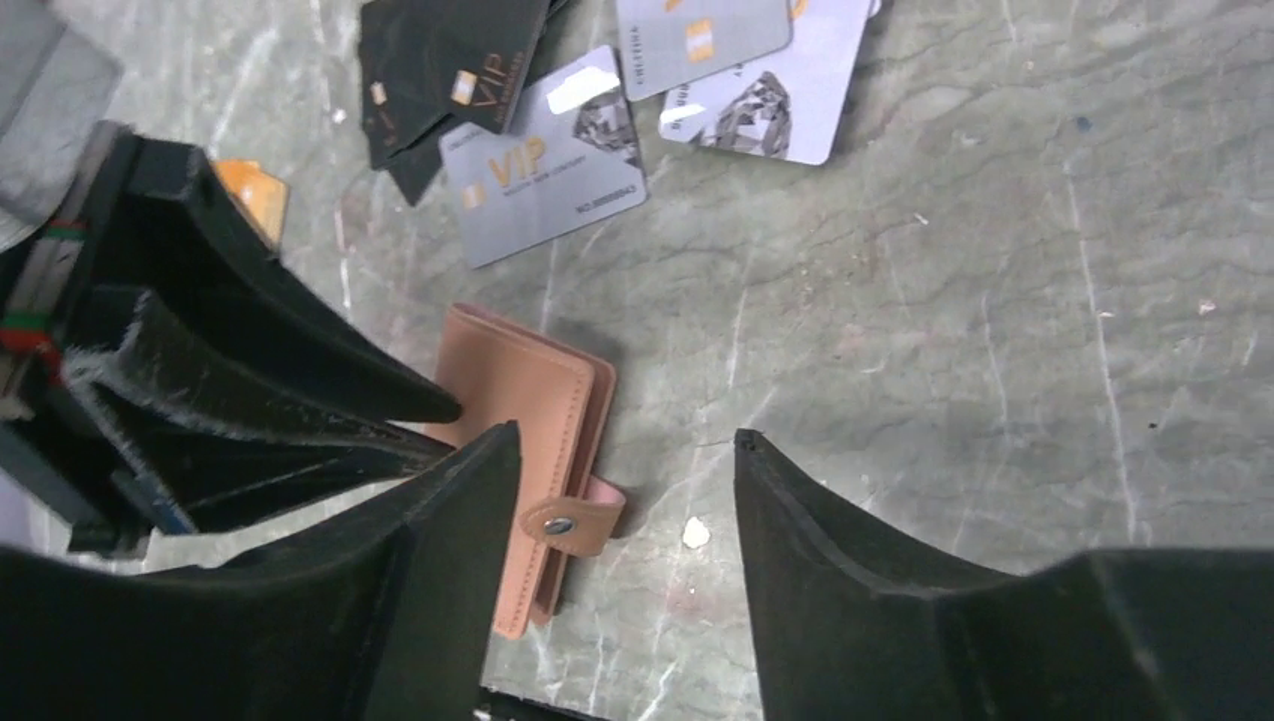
Prompt: Would you mind estimating how wide the credit card @ [541, 179] is? A rough figure will do. Say it as you would aloud.
Response: Five centimetres.

Prompt: How far does the camera sit from the wallet @ [519, 379]? A rough figure will do. Say it as you would aloud.
Response: Twenty-three centimetres.

Prompt: What's the straight distance from the credit card @ [541, 179] over to the wallet @ [519, 379]? A rough figure will do. Say it as you would aloud.
Response: Seven centimetres.

Prompt: How far off is the credit card @ [541, 179] from whoever took this picture? A rough figure will do. Say it as you would aloud.
Response: Twenty-three centimetres.

